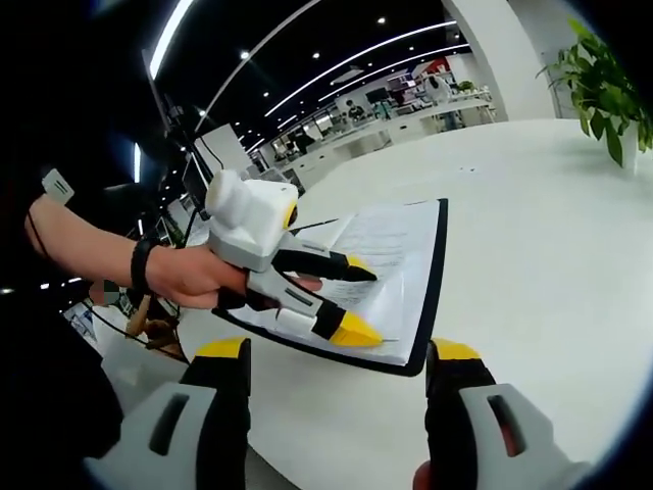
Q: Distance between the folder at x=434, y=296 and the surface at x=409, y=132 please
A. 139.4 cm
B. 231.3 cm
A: B
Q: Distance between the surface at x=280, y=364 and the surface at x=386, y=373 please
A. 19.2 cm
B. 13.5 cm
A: B
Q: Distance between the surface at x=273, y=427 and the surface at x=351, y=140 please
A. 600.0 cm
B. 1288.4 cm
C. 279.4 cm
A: C
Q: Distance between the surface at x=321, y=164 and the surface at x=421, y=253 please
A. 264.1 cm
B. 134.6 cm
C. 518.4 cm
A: A
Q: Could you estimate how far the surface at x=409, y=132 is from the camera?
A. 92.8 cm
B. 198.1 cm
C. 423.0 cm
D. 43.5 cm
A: B
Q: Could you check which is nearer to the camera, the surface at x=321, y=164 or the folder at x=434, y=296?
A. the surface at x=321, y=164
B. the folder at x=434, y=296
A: B
